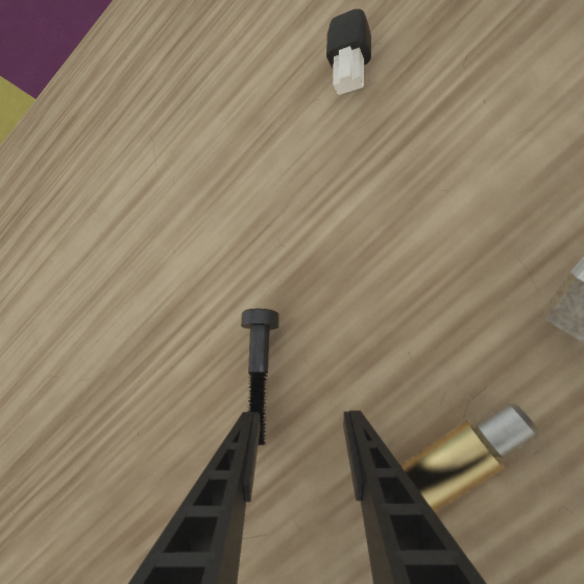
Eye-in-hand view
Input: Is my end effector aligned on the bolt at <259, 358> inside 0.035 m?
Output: yes
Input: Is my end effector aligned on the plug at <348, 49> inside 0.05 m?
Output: no
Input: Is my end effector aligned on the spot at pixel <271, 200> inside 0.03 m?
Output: no
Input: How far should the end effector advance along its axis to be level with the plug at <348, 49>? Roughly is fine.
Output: 8 cm
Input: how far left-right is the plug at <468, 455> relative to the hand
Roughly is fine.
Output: 5 cm to the right
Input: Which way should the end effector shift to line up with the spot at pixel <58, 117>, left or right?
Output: left
